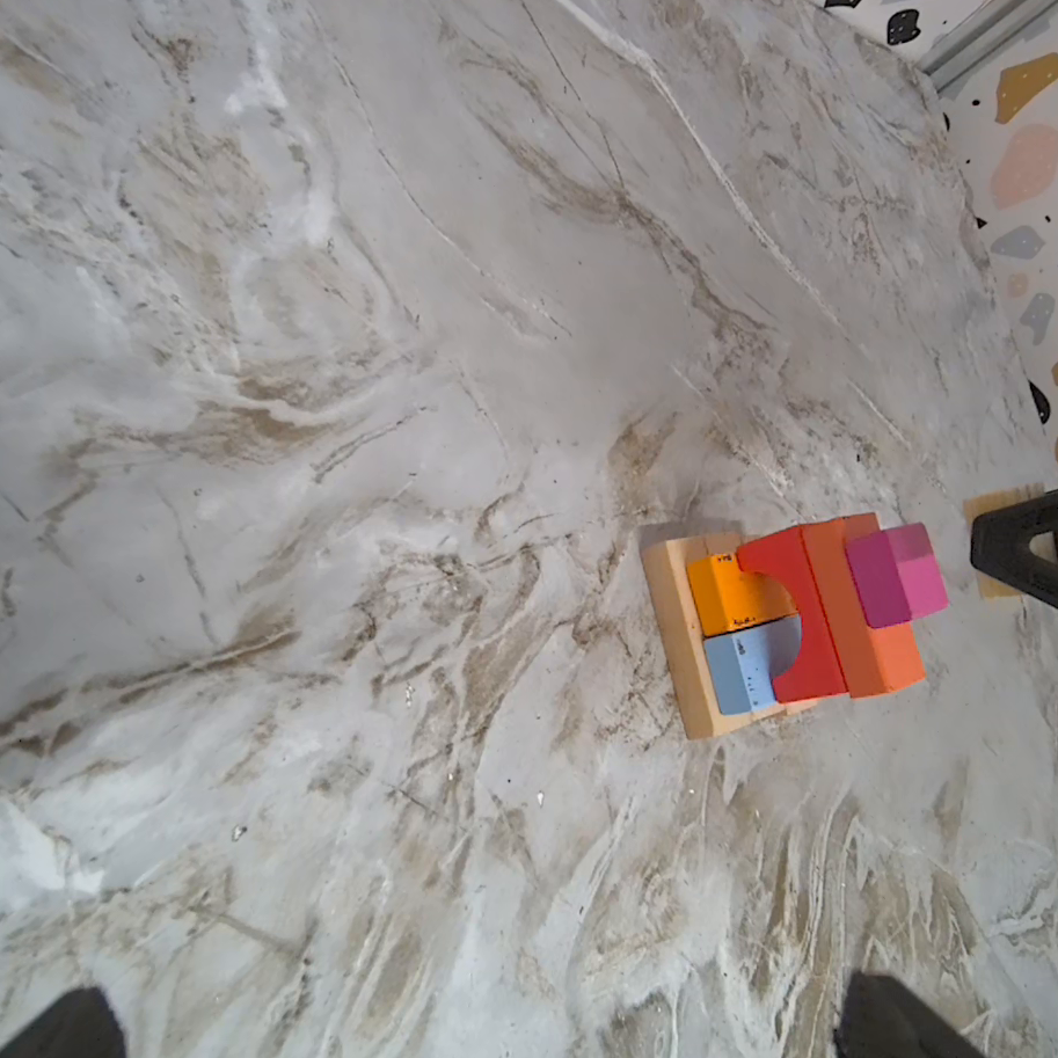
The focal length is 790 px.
Q1. Looking at a transparency of this image from the side where it reads correctly, is the magenta block seen at x=896, y=569 to the left or right?
A1. Right

Q2. If a tool must reach the magenta block seen at x=896, y=569 from the side not facing the orange block seen at x=734, y=598, is that right or left, from the camera's view?
A2. Right

